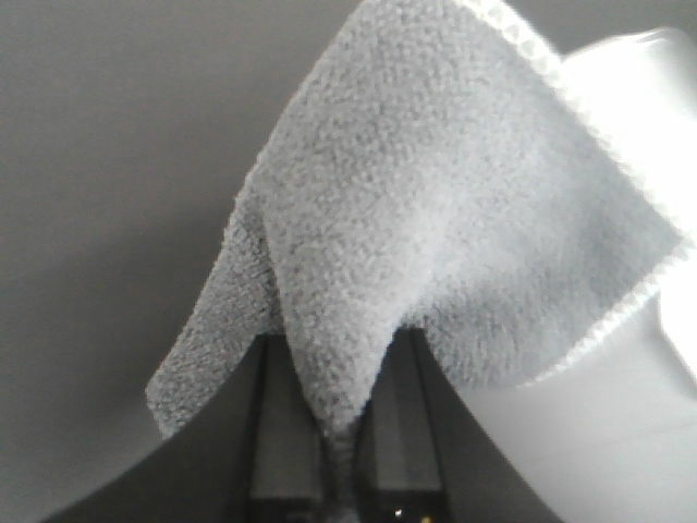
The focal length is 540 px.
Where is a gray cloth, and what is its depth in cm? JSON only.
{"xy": [427, 191], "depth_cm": 10.8}
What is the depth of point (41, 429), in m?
0.25
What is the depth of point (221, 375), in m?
0.12
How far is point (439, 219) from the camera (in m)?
0.11
